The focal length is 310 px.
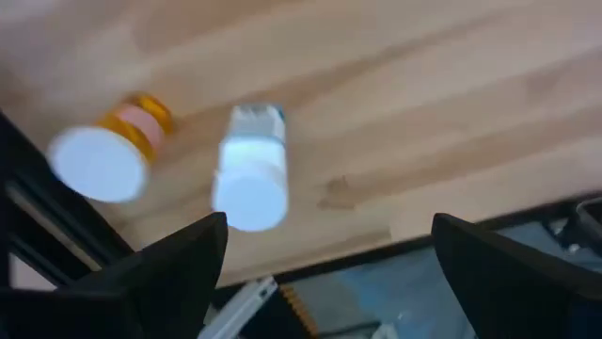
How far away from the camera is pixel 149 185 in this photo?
0.805 feet

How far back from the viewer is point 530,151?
0.243 meters

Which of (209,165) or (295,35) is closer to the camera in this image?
(295,35)

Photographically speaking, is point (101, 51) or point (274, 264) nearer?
point (101, 51)

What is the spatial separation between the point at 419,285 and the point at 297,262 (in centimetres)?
14.7

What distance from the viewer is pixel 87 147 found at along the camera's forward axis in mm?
153

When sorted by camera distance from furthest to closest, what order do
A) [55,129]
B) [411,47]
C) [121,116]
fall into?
1. [55,129]
2. [411,47]
3. [121,116]

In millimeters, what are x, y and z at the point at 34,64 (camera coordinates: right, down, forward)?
(-168, -67, 188)

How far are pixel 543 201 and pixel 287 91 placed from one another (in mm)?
254

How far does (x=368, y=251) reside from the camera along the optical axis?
0.302 m

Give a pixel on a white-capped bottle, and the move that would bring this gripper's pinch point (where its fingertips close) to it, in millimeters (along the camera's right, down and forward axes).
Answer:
(251, 170), offset (-36, -20, 43)

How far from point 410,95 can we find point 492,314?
163 mm

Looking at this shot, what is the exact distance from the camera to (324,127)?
0.732 feet

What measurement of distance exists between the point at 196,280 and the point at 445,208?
249mm

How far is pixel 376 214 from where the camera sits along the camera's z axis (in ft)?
0.901

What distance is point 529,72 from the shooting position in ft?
0.677

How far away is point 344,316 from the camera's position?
368 millimetres

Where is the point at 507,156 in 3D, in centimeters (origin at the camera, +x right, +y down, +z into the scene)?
(16.6, -1.3, 24.5)
